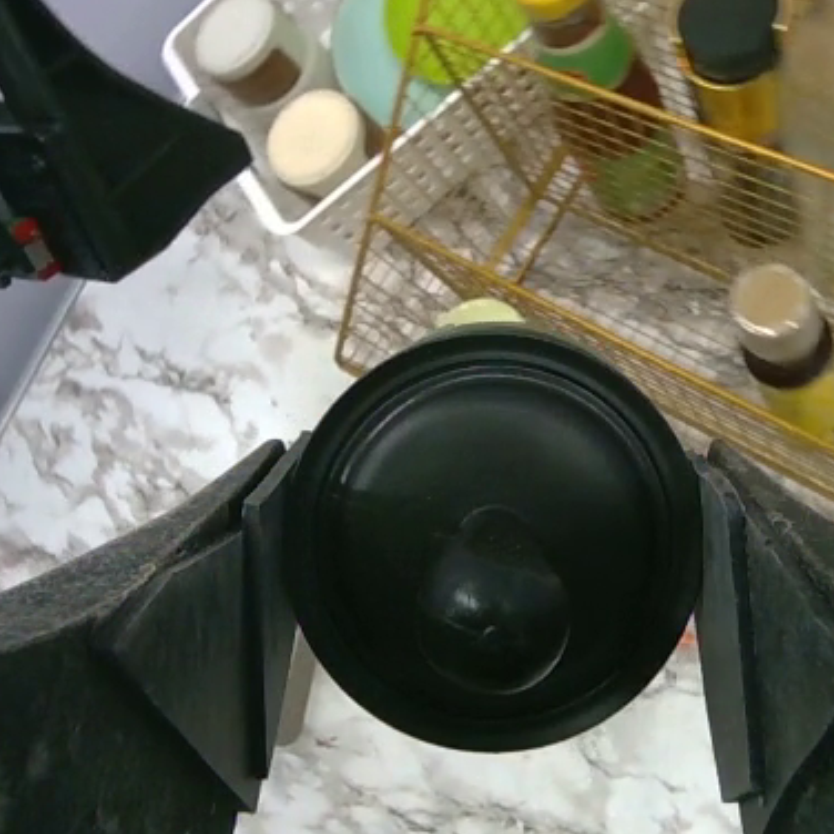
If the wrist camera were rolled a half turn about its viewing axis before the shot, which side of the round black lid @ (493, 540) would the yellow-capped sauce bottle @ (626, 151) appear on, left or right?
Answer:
left
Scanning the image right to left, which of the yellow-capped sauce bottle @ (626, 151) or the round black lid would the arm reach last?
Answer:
the round black lid
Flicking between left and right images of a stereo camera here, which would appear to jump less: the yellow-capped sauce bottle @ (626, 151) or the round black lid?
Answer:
the yellow-capped sauce bottle
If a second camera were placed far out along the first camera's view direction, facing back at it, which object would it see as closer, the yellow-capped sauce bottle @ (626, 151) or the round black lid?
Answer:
the yellow-capped sauce bottle
